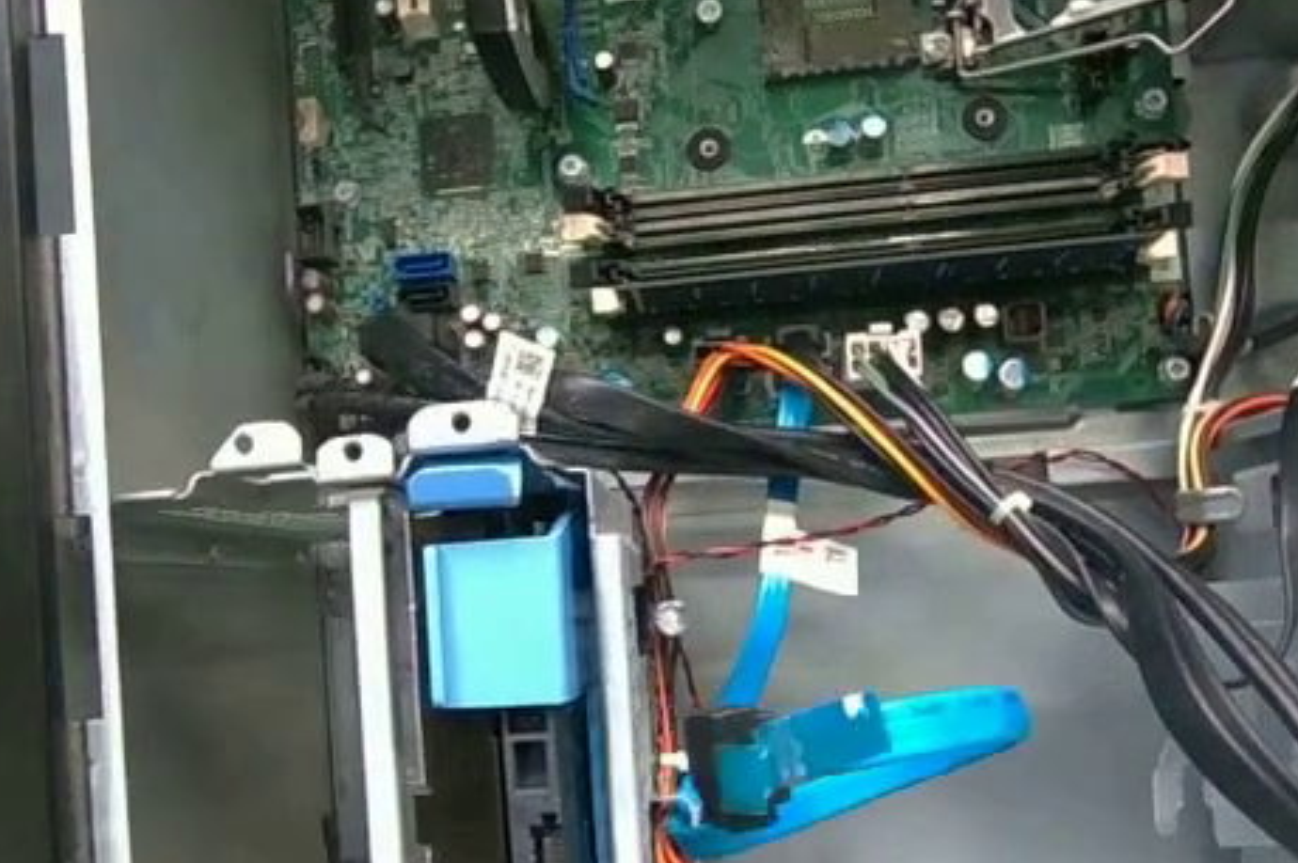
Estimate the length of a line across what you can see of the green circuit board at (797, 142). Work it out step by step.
Real size ≈ 24.1 cm
Edges: (297, 142), (1172, 142)
Apparent size = 1172 − 297 = 875 px
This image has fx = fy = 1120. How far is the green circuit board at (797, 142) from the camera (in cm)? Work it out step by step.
Distance from the camera = focal length × real size / apparent size = 1120 × 24.1 / 875 = 30.8 cm
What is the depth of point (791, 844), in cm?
32.6
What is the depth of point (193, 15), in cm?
26.9
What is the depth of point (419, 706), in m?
0.181
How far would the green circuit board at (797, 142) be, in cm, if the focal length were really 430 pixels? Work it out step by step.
Distance from the camera = focal length × real size / apparent size = 430 × 24.1 / 875 = 11.8 cm
